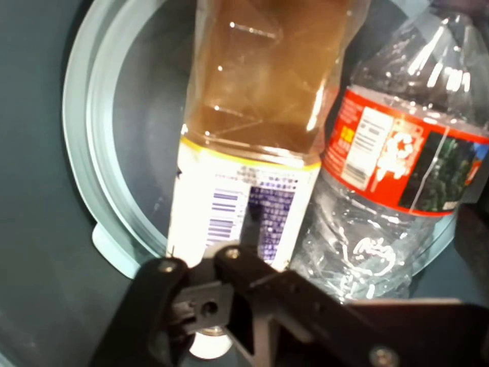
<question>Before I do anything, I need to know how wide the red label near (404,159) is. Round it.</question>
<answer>It's about 4 centimeters across.</answer>
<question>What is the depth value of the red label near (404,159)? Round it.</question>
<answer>Around 15 centimeters.</answer>
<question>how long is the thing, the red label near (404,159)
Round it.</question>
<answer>Roughly 6 centimeters.</answer>
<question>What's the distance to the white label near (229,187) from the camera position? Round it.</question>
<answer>It's 15 centimeters away.</answer>
